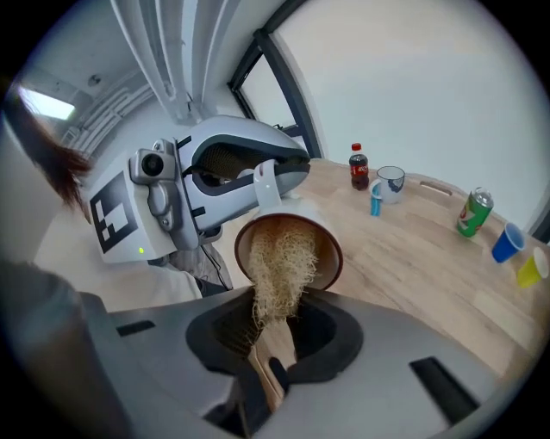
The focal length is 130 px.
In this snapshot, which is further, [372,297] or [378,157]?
[378,157]

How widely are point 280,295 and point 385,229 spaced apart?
354 millimetres

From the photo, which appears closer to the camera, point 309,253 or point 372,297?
point 309,253

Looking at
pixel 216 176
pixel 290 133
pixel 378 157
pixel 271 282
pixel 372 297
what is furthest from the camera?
pixel 290 133

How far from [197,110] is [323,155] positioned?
2.22 m

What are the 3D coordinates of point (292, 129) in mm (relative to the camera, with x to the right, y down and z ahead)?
(162, -838, 1068)

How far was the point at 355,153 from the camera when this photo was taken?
1.145 ft

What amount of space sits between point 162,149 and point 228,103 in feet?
6.38

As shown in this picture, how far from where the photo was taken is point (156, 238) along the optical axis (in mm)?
99

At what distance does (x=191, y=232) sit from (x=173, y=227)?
0.02 m

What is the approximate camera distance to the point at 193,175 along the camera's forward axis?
110 millimetres

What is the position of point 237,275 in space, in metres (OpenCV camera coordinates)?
(-0.119, 0.180, 0.387)

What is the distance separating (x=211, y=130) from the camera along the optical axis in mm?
104

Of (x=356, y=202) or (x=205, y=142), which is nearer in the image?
(x=205, y=142)

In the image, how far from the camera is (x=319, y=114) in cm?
82.0

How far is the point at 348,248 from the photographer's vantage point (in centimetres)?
29.6

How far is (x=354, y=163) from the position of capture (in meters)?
0.36

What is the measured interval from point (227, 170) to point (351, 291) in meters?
0.31

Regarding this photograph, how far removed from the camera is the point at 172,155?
10.4cm

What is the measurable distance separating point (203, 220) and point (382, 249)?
14.02 inches

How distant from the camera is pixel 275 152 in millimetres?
105

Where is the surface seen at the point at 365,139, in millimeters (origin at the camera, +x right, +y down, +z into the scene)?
(593, -529, 682)

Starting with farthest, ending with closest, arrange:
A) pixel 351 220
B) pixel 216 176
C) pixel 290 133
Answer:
pixel 290 133, pixel 351 220, pixel 216 176
